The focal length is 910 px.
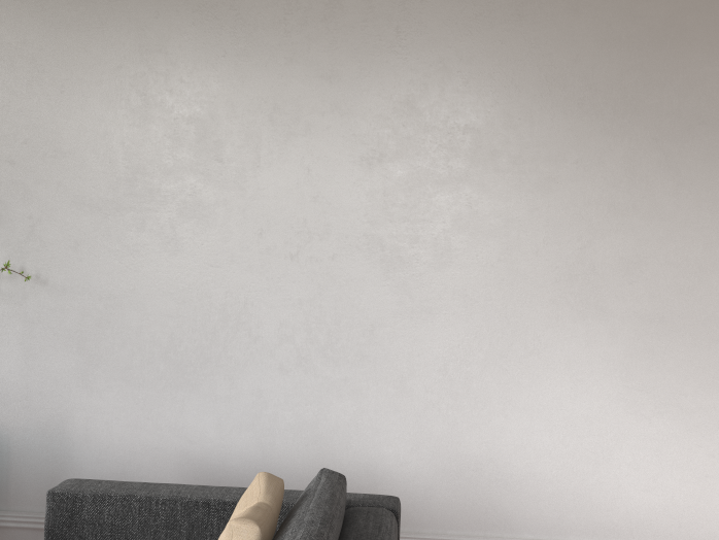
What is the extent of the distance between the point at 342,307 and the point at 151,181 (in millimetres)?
1061

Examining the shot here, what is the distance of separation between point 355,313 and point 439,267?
0.44m

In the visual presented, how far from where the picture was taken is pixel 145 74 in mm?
4272

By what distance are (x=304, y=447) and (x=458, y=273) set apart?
3.54 feet

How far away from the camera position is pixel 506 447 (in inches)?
165

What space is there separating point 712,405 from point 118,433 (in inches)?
108

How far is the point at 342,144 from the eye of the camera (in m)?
4.21

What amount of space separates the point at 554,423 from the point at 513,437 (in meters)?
0.20

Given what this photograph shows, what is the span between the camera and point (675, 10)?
162 inches

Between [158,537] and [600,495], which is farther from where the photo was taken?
[600,495]

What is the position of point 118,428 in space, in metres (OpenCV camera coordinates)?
(-1.13, 0.74, 4.30)

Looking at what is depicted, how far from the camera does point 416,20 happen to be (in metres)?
4.19

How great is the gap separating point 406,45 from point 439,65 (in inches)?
6.9

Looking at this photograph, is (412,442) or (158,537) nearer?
(158,537)

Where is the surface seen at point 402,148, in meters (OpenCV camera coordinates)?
(0.20, -0.55, 4.20)

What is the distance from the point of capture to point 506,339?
4176 millimetres

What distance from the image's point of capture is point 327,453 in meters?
4.24

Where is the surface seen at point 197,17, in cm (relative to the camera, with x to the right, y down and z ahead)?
(-75, -117, 425)

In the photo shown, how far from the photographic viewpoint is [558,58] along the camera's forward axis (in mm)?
4150

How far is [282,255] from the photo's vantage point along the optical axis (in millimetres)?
4239
